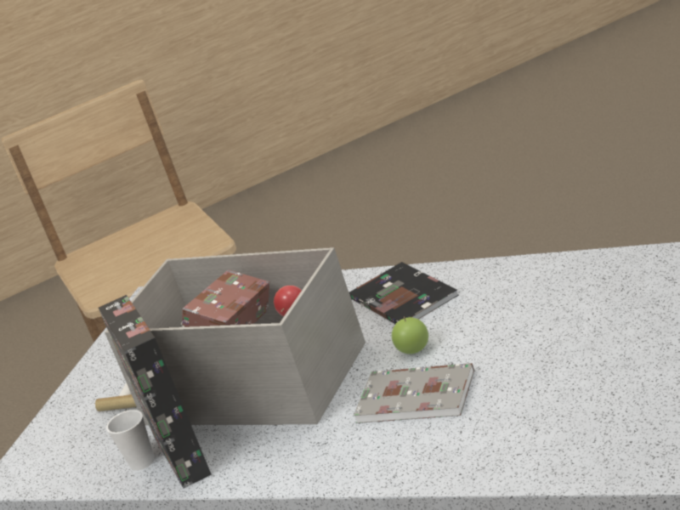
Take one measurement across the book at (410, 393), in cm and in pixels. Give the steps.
Actual span: about 20.1 cm
Endpoints: (361, 397), (468, 389)
Span in the image = sqrt((468 - 361)^2 + (397 - 389)^2) = 107 px
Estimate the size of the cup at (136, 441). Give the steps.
Actual span: about 10.9 cm
Endpoints: (119, 414), (150, 464)
Span in the image = sqrt((150 - 119)^2 + (464 - 414)^2) = 59 px
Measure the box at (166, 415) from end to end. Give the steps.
Actual span: about 35.7 cm
Endpoints: (116, 299), (195, 482)
Span in the image = sqrt((195 - 116)^2 + (482 - 299)^2) = 199 px
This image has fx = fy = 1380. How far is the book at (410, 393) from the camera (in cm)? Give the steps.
Distance from the camera = focal length * actual span / span in the image = 1380 * 20.1 / 107 = 259.2 cm
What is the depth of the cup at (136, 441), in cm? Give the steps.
Distance from the camera = focal length * actual span / span in the image = 1380 * 10.9 / 59 = 254.9 cm
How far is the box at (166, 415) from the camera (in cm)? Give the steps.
Distance from the camera = focal length * actual span / span in the image = 1380 * 35.7 / 199 = 247.6 cm
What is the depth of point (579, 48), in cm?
542.1
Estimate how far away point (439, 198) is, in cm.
462.3
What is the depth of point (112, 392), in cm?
284.0
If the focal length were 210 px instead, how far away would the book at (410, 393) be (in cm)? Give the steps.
Distance from the camera = focal length * actual span / span in the image = 210 * 20.1 / 107 = 39.4 cm
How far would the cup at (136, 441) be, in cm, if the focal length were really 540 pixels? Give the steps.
Distance from the camera = focal length * actual span / span in the image = 540 * 10.9 / 59 = 99.8 cm
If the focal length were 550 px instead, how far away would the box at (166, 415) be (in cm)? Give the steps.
Distance from the camera = focal length * actual span / span in the image = 550 * 35.7 / 199 = 98.7 cm
